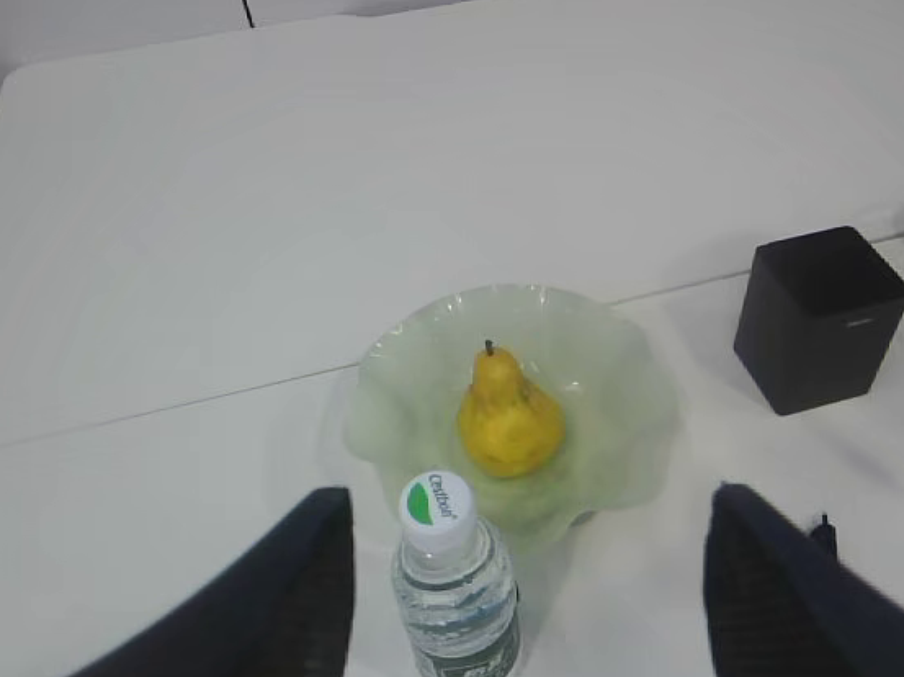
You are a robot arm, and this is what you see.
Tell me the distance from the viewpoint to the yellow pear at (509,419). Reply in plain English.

The yellow pear at (509,419) lies at roughly 51 cm from the camera.

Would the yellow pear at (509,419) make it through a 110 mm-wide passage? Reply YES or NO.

YES

